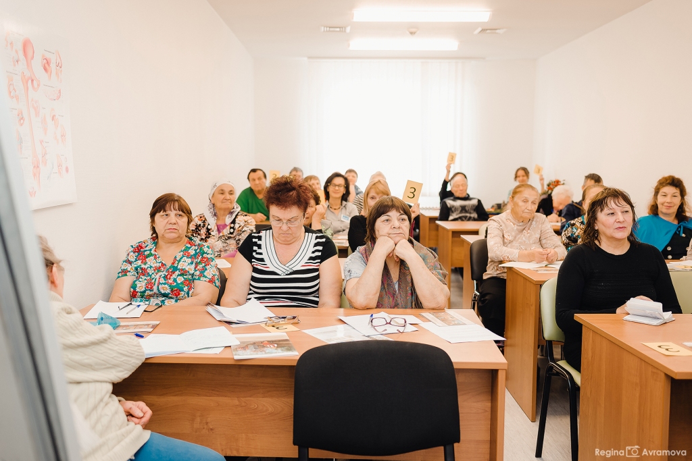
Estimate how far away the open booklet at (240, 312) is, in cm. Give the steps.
Edge pixels: (212, 316), (269, 310)
Real size ≈ 23.9 cm
Apparent size = √((269 - 212)² + (316 - 310)²) = 57 px
Focal length ≈ 510 px
Depth = focal length × real size / apparent size = 510 × 23.9 / 57 = 213.8 cm
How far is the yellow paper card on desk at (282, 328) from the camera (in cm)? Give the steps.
Edge pixels: (263, 327), (298, 328)
Real size ≈ 13.3 cm
Apparent size = √((298 - 263)² + (328 - 327)²) = 35 px
Depth = focal length × real size / apparent size = 510 × 13.3 / 35 = 193.8 cm
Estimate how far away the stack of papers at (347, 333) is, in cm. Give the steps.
Edge pixels: (303, 330), (392, 339)
Real size ≈ 32.8 cm
Apparent size = √((392 - 303)² + (339 - 330)²) = 89 px
Depth = focal length × real size / apparent size = 510 × 32.8 / 89 = 188.0 cm
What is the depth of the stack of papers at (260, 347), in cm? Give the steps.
Edge pixels: (231, 346), (291, 342)
Real size ≈ 20.7 cm
Apparent size = √((291 - 231)² + (346 - 342)²) = 60 px
Depth = focal length × real size / apparent size = 510 × 20.7 / 60 = 175.9 cm
